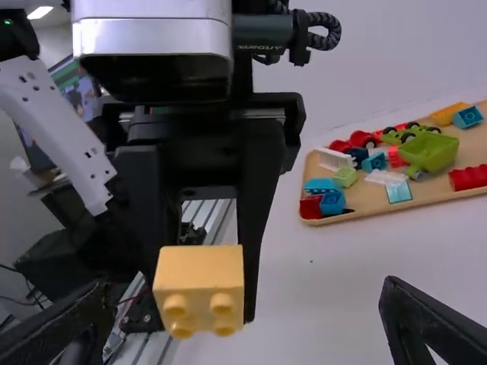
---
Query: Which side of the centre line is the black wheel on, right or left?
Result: Right.
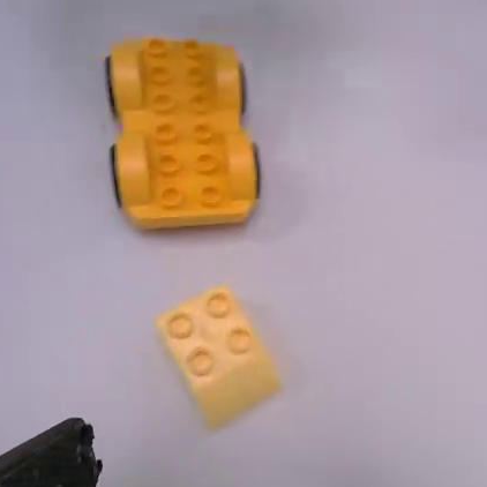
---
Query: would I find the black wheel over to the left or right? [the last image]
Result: Left.
